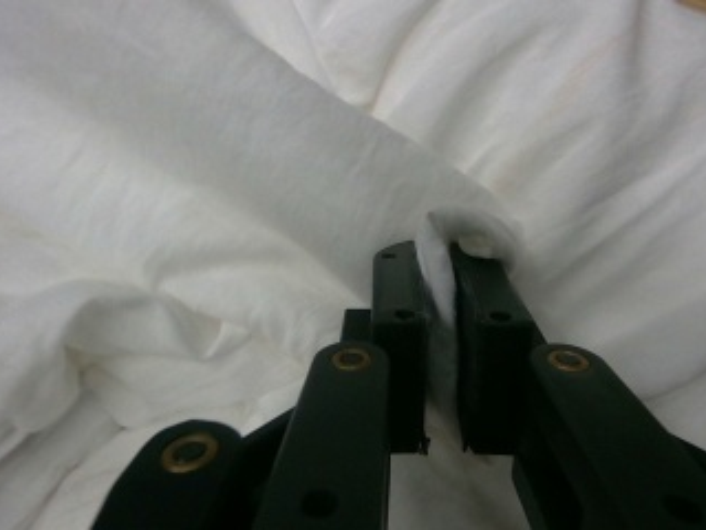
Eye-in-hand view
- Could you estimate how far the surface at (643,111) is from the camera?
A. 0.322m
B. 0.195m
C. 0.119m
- C.
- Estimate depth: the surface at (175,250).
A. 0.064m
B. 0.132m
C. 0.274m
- B.
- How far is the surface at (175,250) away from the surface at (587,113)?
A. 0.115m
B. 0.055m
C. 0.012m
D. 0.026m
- A.
